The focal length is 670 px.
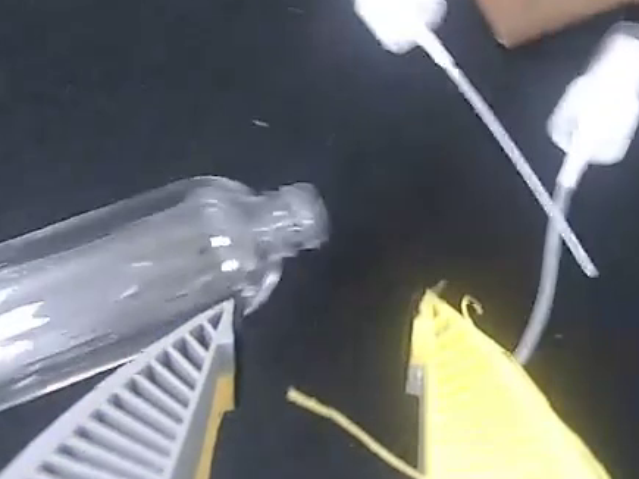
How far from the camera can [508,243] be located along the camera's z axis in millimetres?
217

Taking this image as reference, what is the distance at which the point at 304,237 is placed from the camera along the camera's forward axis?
215 mm

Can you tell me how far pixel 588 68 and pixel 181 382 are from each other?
192 mm

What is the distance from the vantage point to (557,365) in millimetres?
207

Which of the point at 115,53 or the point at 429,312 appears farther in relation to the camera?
the point at 115,53

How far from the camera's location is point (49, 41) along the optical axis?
0.24 meters

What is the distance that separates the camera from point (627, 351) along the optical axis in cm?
21.0

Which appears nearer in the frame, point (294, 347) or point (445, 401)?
point (445, 401)

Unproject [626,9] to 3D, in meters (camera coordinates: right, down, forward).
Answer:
(0.111, -0.083, 0.243)

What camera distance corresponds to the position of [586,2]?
0.745 ft

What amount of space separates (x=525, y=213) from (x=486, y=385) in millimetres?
125

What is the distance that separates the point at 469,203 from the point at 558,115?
0.152ft

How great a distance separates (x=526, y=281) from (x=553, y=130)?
55 mm

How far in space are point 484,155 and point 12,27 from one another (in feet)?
0.57

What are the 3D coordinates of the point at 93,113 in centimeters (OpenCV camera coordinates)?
(-7.8, -4.3, 22.8)

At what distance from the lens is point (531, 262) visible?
0.22 metres

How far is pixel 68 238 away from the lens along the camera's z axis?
0.21 m

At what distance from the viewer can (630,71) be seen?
0.23m

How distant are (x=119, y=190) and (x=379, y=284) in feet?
0.30

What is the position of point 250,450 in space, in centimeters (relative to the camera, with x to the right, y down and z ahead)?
(-2.0, 6.2, 19.7)
